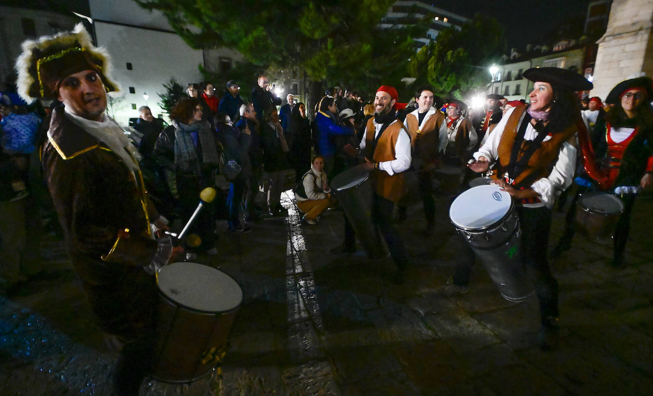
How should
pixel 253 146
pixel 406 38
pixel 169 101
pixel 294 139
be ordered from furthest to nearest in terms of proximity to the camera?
pixel 169 101 > pixel 406 38 > pixel 294 139 > pixel 253 146

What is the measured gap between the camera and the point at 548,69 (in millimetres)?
2449

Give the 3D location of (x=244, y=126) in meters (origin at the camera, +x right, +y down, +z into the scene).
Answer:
(-1.32, -1.16, 5.29)

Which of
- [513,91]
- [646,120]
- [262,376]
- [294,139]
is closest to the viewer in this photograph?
[262,376]

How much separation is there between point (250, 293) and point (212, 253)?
1.19m

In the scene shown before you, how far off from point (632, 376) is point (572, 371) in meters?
0.38

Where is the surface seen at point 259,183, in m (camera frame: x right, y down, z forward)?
(-1.35, -0.30, 6.59)

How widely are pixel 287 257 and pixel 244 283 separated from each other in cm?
78

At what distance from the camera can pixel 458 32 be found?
38562 mm

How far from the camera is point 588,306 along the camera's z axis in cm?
311

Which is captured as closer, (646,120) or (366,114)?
(646,120)

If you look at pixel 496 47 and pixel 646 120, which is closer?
pixel 646 120

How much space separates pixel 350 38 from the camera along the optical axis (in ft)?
45.8

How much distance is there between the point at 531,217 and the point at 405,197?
72.3 inches

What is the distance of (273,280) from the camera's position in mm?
3688

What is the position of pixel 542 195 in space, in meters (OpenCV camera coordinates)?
(1.57, -0.02, 2.38)

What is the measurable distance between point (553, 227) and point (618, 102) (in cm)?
209

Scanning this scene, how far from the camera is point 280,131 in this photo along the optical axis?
5930mm

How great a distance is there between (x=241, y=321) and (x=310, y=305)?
2.18ft

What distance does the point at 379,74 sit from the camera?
15484 mm

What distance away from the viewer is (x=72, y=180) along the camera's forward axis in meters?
1.43

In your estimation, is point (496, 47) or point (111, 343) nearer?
point (111, 343)

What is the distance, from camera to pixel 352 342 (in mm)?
2689
